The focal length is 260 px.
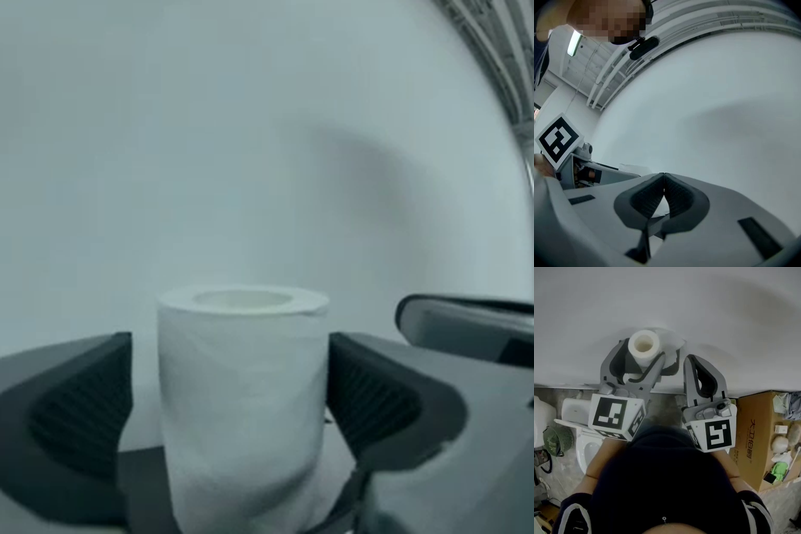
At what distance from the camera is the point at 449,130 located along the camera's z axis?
46.3cm

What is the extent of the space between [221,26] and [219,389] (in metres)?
0.262

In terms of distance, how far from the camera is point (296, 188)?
209mm

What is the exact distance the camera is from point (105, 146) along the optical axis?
0.127m

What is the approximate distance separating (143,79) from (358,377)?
20.3 centimetres

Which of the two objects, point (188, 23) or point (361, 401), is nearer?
point (361, 401)

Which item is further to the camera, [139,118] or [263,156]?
[263,156]

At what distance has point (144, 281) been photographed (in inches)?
5.78

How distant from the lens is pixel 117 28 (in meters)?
0.117

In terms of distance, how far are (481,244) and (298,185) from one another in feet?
2.017

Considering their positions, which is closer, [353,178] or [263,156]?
[263,156]

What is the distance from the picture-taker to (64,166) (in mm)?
116

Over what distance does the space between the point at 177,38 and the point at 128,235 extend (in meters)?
0.159

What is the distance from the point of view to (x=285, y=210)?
202 mm

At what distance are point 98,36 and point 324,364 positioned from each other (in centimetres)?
23.3

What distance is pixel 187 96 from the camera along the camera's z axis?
0.153 meters

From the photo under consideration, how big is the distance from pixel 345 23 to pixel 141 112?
35.3 centimetres

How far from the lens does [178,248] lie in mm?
158

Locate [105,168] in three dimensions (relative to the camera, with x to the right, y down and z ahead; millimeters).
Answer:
(-97, -56, 129)

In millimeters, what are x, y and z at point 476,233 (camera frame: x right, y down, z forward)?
(495, -56, 527)

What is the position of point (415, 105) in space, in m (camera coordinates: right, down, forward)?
(0.272, -0.272, 0.370)

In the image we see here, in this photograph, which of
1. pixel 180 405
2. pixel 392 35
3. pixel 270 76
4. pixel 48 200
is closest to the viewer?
pixel 180 405

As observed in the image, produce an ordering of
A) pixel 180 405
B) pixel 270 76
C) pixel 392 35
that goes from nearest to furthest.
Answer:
pixel 180 405, pixel 270 76, pixel 392 35
